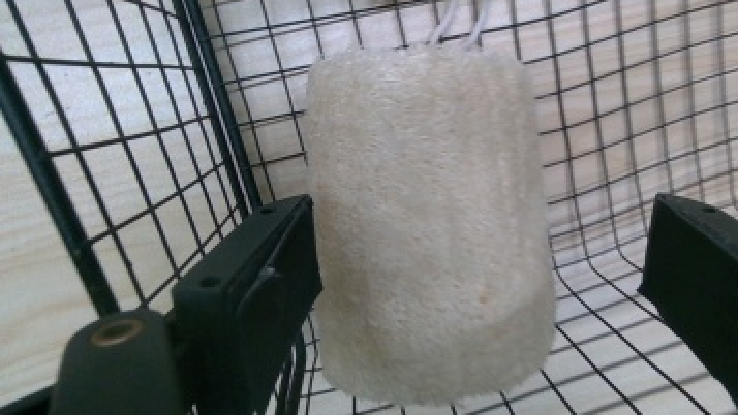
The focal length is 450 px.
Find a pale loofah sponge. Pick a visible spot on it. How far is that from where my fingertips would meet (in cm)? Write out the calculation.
Where the fingertips would meet: pixel (476, 222), depth: about 11.4 cm
Pale loofah sponge: pixel (437, 300), depth: about 9.4 cm
Forward = object depth - fingertip depth = 9.4 - 11.4 = -2.0 cm
Right of the fingertips: about -1.0 cm
Down from the fingertips: about 1.5 cm
Total distance = sqrt(forward^2 + right^2 + down^2) = sqrt((-2.0)^2 + (-1.0)^2 + 1.5^2) = 2.7 cm
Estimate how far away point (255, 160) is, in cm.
14.3
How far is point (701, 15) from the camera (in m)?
0.162
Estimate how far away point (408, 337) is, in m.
0.094
